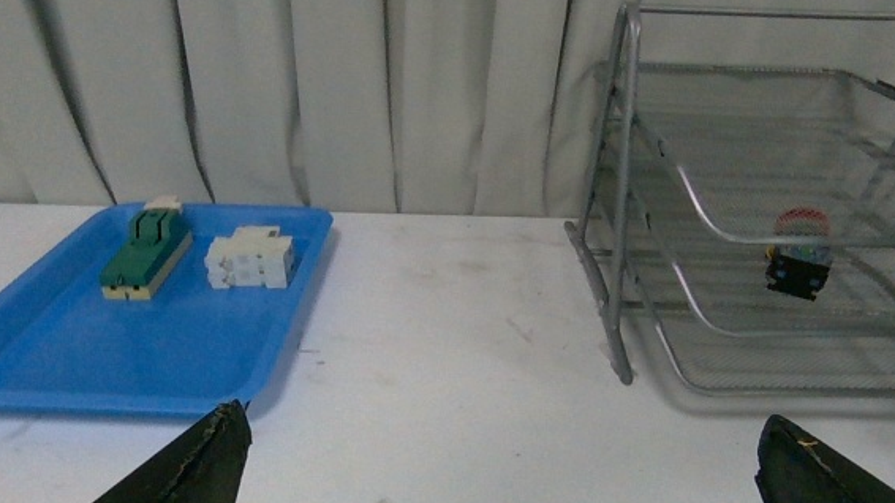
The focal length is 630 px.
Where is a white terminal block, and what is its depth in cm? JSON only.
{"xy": [250, 260], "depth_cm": 60.6}
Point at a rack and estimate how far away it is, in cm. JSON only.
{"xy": [622, 204], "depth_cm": 50.1}
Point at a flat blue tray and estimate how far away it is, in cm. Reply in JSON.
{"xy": [26, 347], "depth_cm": 52.8}
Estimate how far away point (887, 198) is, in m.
0.580
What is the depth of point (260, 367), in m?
0.469
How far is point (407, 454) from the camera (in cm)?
43.4
